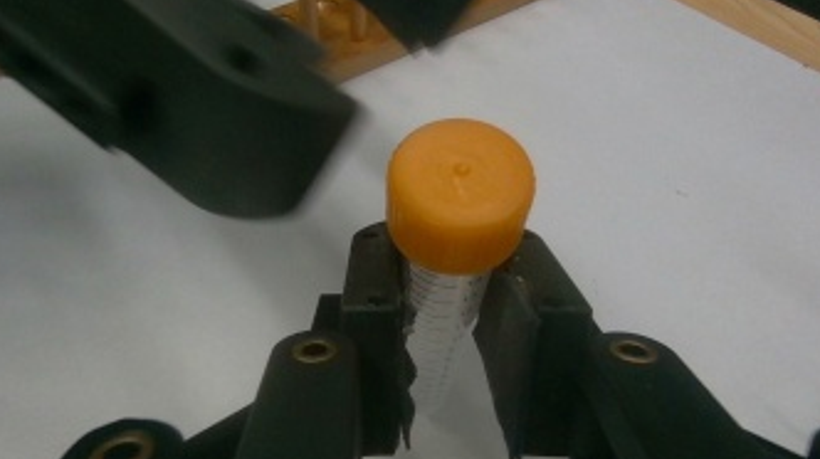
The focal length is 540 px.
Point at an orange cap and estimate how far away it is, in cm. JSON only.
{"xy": [460, 176], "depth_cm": 6.4}
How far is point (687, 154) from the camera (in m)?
0.275
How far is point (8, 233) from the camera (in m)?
0.239
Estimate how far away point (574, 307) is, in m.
0.072
